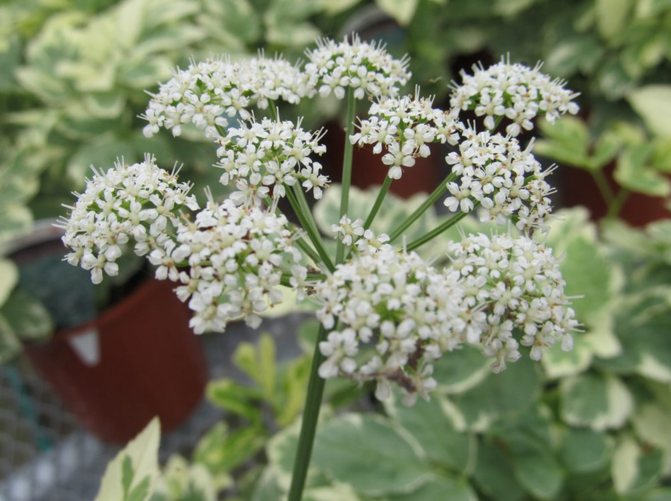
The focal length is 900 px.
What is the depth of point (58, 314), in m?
0.514
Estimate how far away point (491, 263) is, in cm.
26.8
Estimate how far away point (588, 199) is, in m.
0.703
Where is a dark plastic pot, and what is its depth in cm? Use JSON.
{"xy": [125, 362], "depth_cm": 52.5}
